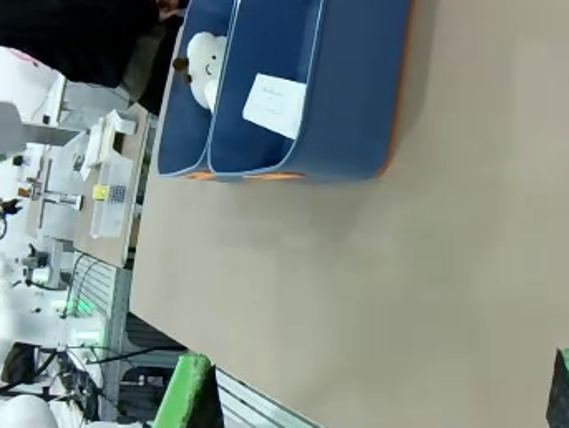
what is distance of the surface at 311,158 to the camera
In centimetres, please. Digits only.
48.8
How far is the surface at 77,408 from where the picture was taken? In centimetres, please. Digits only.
207.7
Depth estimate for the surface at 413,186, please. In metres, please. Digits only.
0.480
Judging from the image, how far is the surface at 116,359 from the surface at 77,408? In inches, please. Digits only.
16.0
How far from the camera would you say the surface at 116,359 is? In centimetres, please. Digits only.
186.5
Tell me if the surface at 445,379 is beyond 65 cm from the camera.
No.
